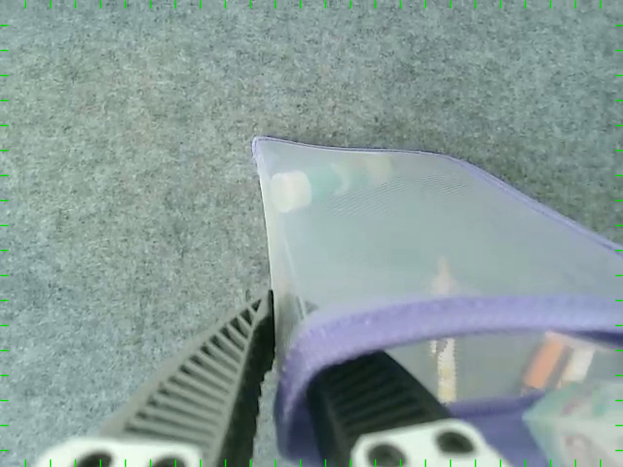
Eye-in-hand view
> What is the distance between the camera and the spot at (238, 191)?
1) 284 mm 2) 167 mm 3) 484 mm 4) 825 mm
1)
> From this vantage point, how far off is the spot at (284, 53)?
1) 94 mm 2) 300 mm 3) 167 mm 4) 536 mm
2)
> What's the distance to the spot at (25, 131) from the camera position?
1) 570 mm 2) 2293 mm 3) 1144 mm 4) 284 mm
4)
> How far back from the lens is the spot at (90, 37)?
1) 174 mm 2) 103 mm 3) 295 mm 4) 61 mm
3)
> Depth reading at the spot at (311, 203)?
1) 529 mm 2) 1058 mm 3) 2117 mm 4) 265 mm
4)
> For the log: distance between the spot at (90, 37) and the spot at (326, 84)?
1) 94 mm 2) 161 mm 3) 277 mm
2)
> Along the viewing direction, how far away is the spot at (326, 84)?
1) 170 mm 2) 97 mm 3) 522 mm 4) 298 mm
4)
